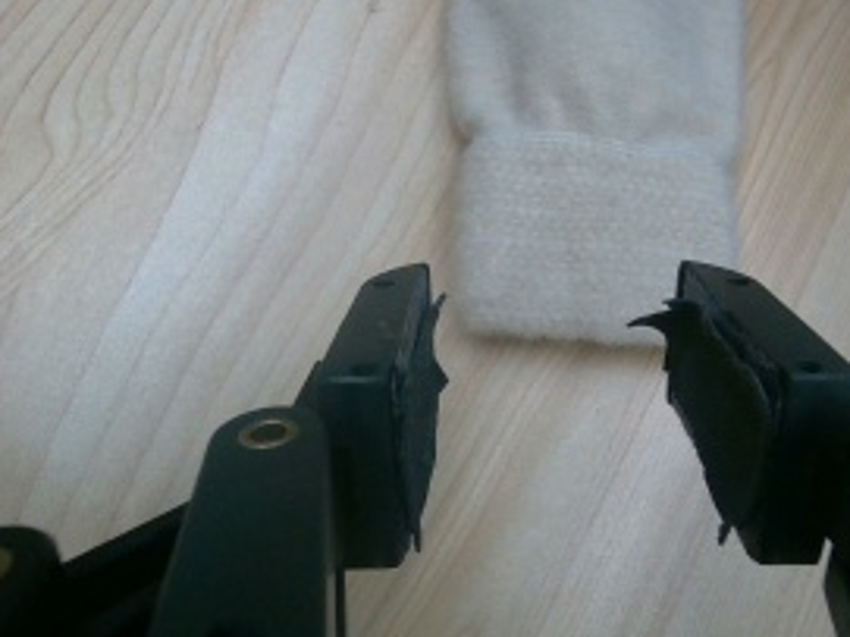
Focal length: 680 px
> Quick one: is the ribbed cuff at (x=597, y=240) under 5 cm wide?
no
> How far into the scene is the ribbed cuff at (x=597, y=240), counting from the camera?
17.9 cm.
